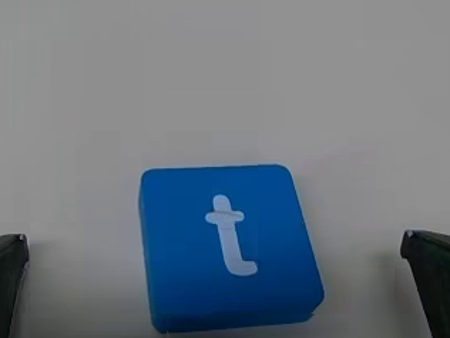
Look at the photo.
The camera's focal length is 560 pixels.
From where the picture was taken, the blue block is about 10 cm away.
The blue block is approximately 3 cm in width.
